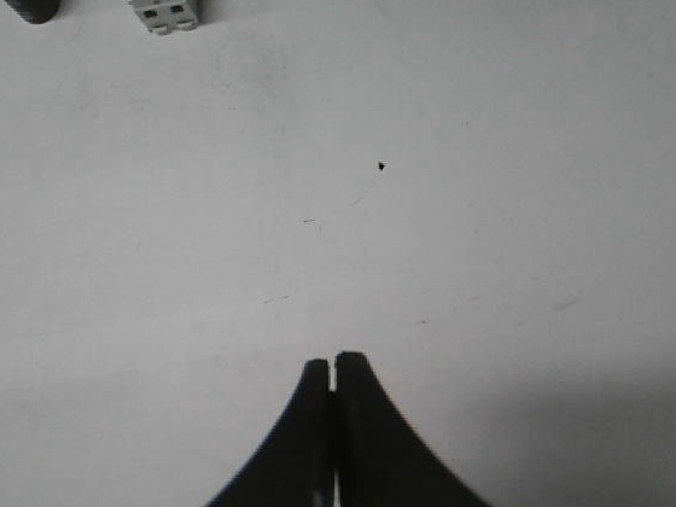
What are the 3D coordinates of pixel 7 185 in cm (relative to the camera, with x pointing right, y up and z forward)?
(-21.9, 4.5, 39.5)

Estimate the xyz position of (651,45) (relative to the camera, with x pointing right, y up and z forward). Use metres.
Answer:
(0.198, 0.131, 0.378)

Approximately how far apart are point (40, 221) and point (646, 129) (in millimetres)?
386

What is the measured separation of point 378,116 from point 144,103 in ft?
0.519

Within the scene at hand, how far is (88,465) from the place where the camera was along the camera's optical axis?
0.351 m

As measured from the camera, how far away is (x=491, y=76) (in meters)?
0.383

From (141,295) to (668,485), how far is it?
1.040ft

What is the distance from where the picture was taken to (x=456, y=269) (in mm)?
357

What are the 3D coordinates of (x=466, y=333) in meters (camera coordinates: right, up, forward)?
(0.075, -0.047, 0.349)

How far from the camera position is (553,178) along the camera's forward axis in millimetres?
365

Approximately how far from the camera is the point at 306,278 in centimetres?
36.4

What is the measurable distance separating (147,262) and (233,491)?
32.3 cm

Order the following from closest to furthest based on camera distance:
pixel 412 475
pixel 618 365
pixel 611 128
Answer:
pixel 412 475, pixel 618 365, pixel 611 128

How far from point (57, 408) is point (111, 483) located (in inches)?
2.21

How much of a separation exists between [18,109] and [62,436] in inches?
8.66

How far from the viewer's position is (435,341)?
1.146ft

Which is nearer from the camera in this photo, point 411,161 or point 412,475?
point 412,475

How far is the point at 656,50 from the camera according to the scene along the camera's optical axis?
0.377 m

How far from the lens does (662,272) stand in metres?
0.348

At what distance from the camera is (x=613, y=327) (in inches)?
13.50

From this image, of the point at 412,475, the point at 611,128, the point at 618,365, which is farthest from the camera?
the point at 611,128

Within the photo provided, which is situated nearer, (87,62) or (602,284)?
(602,284)
